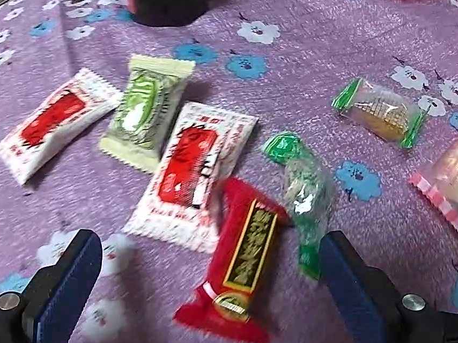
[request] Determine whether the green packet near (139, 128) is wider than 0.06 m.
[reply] No.
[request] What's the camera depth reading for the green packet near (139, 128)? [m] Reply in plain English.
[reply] Approximately 0.146 m.
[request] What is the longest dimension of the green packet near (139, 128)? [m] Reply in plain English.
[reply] Somewhere around 0.056 m.
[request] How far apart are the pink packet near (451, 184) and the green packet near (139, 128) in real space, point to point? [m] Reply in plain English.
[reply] 0.150 m or so.
